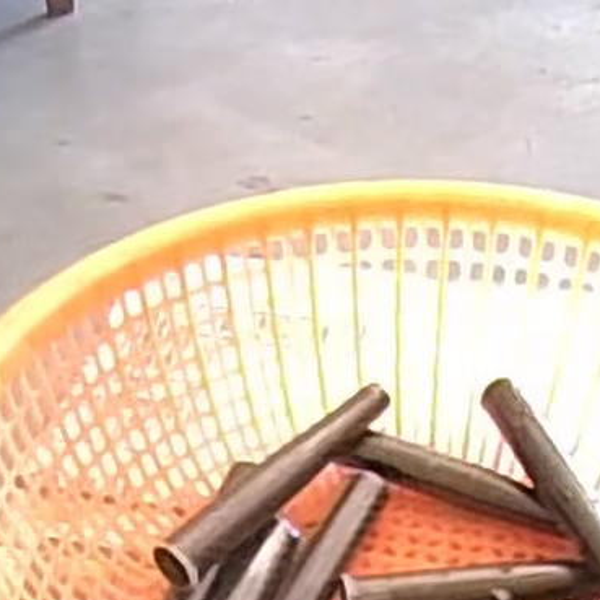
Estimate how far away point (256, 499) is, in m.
0.59
